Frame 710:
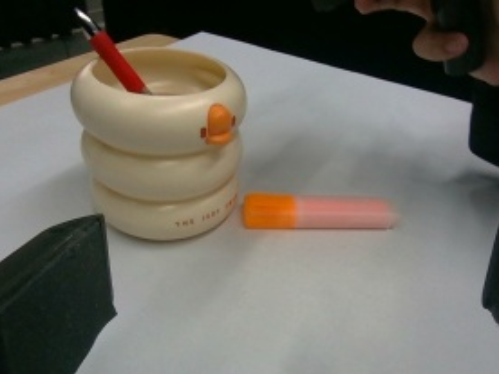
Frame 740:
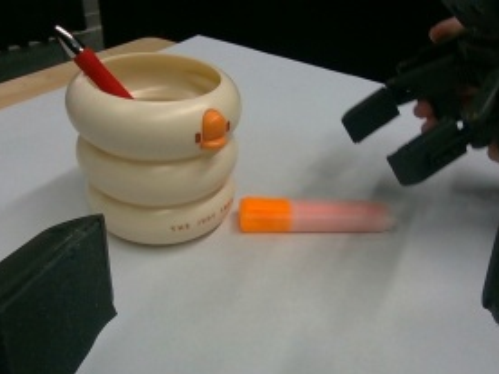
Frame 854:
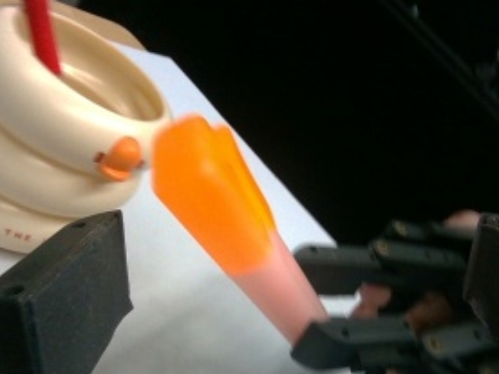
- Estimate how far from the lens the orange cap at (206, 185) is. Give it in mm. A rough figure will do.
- 89 mm
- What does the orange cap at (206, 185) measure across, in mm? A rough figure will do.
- 21 mm
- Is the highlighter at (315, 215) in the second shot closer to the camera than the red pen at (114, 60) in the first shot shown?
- Nope
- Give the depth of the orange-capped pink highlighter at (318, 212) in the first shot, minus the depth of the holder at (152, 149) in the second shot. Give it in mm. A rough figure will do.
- 74 mm
